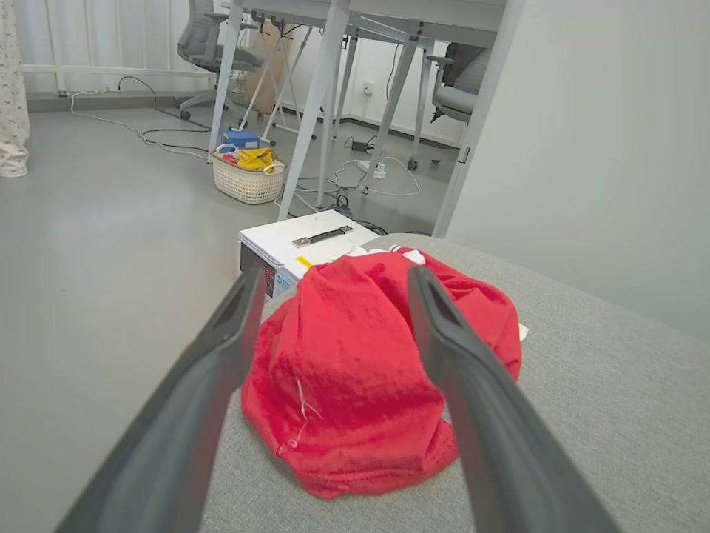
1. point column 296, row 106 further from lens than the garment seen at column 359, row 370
yes
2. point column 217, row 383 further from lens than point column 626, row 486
no
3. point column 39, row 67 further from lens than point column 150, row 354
yes
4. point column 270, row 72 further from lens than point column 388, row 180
yes
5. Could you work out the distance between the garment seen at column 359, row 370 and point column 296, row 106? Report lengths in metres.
About 2.87m.
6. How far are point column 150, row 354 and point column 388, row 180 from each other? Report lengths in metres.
Approximately 1.59m.
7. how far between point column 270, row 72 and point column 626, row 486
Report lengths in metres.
I get 2.67m.
